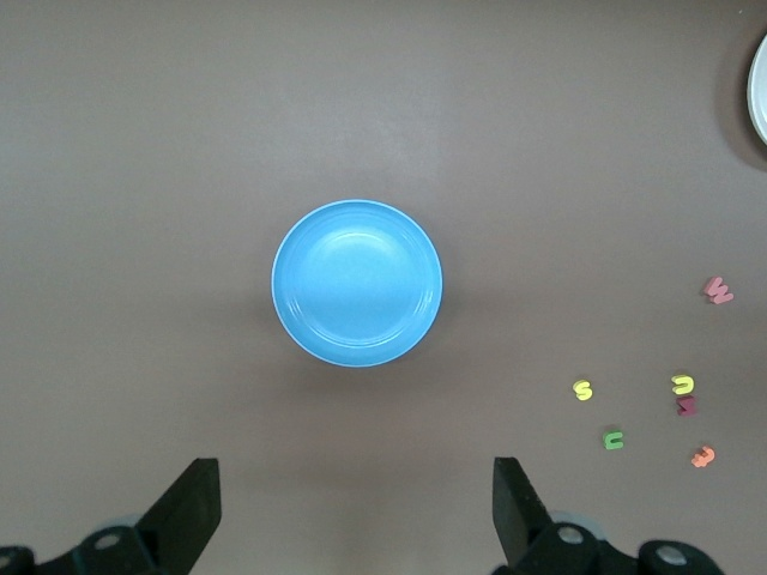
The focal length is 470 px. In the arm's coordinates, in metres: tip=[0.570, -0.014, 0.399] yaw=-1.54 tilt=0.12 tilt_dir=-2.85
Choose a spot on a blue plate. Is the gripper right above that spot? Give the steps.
Blue plate: at (355, 272)
Going straight down, the gripper lands at: (367, 275)
Error right in the picture ≈ -0.015 m
Error up in the picture ≈ 0.004 m
Picture right, in the arm's axes = (cos(yaw), sin(yaw)) = (cos(-1.54), sin(-1.54)) = (0.031, -1.000)
Picture up, in the arm's axes = (-sin(yaw), cos(yaw)) = (1.000, 0.031)
Move = error right * picture right + error up * picture up = -0.015 * (0.031, -1.000) + 0.004 * (1.000, 0.031) = (0.004, 0.015) m
Target = tip + move = (0.570, -0.014) + (0.004, 0.015) = (0.574, 0.001) m
Length of the move = sqrt(0.004^2 + 0.015^2) = 0.016 m
Lined up (within 0.02 m)? 0.016 < 0.02, so yes
